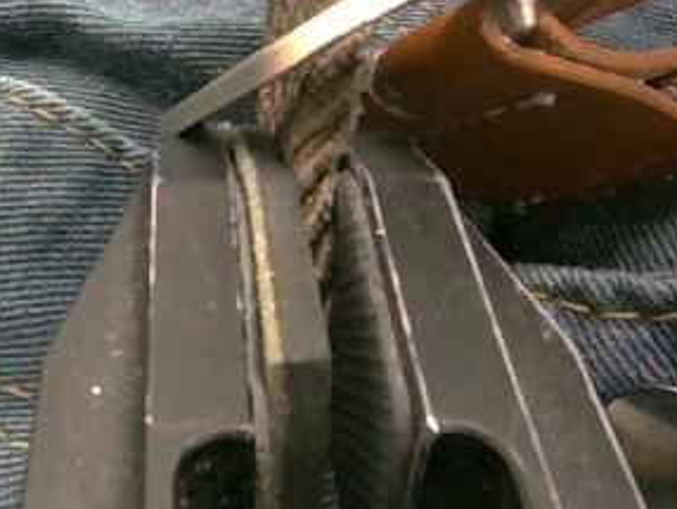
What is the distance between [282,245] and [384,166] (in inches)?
0.55

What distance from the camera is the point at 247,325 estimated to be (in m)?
0.064

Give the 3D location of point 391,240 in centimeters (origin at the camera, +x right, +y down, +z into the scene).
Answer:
(0.4, -0.1, 7.0)

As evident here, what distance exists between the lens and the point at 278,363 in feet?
0.202

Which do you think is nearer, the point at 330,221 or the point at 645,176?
the point at 330,221

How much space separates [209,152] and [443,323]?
2.5cm

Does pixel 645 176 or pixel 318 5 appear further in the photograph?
pixel 645 176

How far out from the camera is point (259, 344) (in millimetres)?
63

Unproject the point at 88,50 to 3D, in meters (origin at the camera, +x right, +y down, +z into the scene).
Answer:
(-0.036, -0.029, 0.131)

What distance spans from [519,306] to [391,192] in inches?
0.53

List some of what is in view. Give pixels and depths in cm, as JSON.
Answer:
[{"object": "braided belt", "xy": [325, 34], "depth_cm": 7.0}]

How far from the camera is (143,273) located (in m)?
0.066

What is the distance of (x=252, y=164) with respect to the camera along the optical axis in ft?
0.247

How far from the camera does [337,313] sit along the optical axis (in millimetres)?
72

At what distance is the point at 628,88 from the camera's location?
0.090m

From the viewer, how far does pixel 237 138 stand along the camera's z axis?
3.10 inches

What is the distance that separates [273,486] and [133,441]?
0.42 inches

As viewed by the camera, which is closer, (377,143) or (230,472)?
(230,472)
